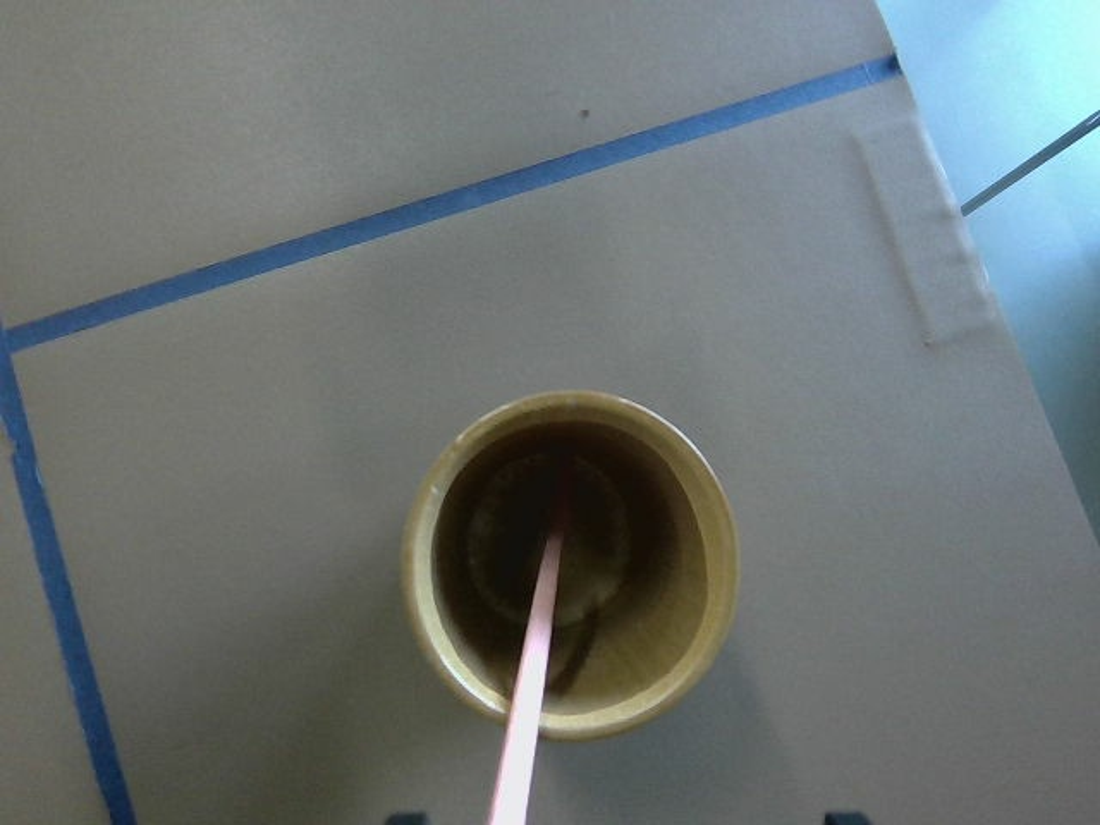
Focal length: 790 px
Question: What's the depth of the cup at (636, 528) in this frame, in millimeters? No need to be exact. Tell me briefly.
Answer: It's about 293 mm away.

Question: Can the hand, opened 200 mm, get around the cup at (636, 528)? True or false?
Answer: true

